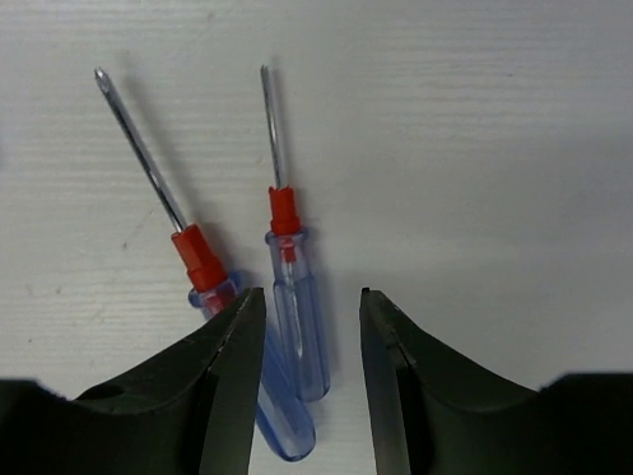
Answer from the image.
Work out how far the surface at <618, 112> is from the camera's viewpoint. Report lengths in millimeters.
~168 millimeters

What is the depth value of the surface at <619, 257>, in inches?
~7.2 inches

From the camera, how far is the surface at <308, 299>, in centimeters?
~19.1 centimeters

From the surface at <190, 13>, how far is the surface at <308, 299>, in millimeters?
~109 millimeters

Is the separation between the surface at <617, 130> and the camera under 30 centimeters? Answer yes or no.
yes

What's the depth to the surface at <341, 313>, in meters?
~0.197 meters

